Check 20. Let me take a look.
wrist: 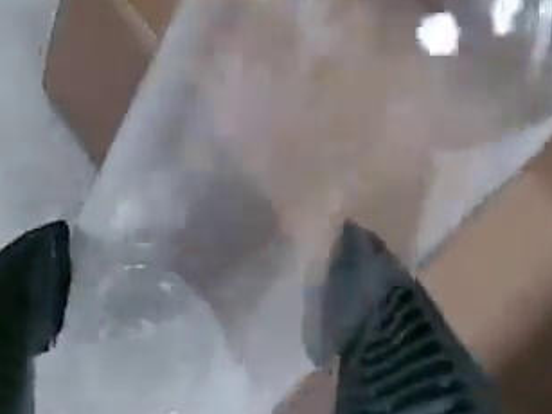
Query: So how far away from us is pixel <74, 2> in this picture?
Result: 18.5 cm
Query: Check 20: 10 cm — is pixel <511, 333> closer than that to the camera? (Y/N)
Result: N
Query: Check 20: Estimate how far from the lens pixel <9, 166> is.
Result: 19.8 cm
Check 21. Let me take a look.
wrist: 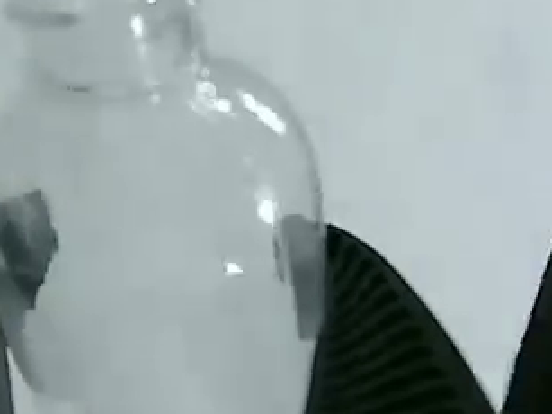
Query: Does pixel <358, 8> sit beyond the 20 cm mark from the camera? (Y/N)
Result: Y
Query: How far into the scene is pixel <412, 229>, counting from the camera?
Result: 39.8 cm
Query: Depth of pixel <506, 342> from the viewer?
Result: 47.7 cm
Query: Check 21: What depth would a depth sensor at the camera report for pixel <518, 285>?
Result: 48.0 cm
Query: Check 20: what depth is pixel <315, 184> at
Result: 9.0 cm
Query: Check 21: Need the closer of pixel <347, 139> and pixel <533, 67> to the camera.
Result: pixel <347, 139>
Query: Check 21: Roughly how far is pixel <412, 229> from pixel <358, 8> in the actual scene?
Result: 11.2 cm
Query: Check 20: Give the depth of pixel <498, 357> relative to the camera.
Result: 22.3 cm
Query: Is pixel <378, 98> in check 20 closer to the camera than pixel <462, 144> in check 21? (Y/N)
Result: Y
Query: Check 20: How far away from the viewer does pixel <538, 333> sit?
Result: 23.2 cm
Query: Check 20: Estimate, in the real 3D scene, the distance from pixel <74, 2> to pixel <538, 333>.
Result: 15.1 cm
